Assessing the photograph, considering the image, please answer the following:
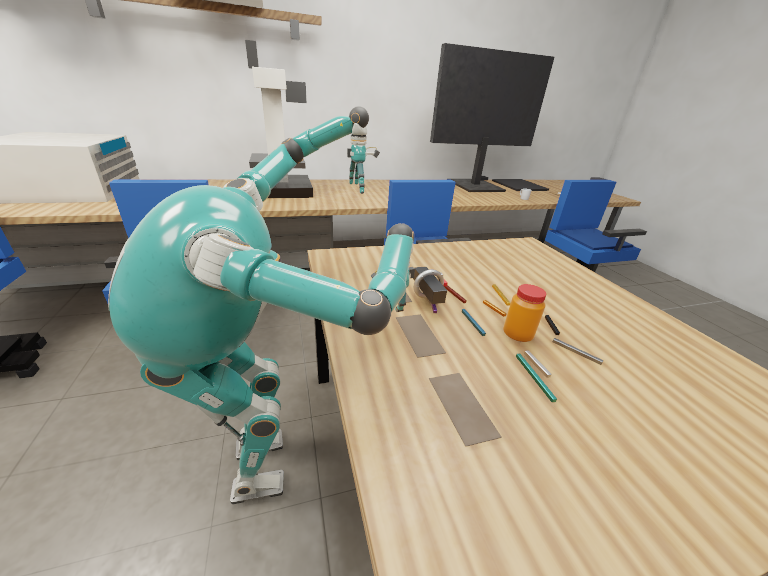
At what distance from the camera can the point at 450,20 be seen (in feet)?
9.056

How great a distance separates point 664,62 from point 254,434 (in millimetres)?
4784

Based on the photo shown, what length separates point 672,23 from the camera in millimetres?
3183

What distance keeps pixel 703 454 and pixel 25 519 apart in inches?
83.44

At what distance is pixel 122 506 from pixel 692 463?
180.5 centimetres

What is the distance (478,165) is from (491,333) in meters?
2.239

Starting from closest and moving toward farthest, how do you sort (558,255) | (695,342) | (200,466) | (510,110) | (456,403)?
1. (456,403)
2. (695,342)
3. (200,466)
4. (558,255)
5. (510,110)

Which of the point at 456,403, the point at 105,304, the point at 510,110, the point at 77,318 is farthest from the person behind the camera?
the point at 510,110

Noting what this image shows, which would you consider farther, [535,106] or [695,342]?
[535,106]

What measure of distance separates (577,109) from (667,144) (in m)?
0.944

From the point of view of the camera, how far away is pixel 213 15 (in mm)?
2340

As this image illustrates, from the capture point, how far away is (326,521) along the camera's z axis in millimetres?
1248

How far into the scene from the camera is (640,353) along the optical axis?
1003 mm

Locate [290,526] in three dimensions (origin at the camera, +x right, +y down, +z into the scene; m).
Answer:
(-0.351, 0.895, 1.226)

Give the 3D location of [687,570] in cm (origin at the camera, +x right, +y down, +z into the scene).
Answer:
(49.0, 45.6, 52.7)

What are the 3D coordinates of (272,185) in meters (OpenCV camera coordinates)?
(-0.394, -0.362, 1.154)

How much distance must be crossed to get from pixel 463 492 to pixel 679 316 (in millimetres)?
3113

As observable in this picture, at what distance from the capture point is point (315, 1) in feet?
8.063

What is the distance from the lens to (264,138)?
2.808 m

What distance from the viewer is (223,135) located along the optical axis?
271.5 centimetres

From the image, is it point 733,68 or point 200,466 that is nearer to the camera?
point 200,466

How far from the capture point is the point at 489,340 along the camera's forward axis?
3.325 ft
